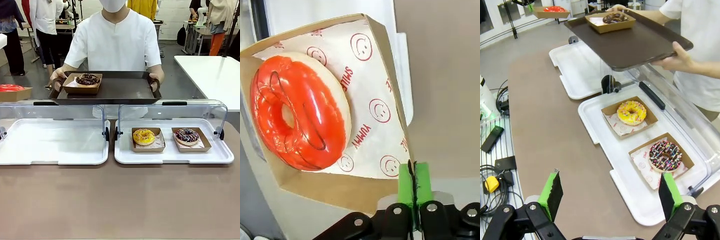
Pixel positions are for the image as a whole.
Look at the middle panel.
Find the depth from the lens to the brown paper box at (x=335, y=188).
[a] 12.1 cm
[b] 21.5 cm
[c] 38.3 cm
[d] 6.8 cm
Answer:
b
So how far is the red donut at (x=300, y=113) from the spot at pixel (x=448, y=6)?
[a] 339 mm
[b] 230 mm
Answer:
a
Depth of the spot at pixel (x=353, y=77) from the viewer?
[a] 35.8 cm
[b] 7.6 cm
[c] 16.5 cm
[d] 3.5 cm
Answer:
c
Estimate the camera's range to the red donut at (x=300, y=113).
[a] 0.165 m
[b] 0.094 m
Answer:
a
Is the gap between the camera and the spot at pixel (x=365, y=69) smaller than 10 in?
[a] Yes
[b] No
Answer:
a
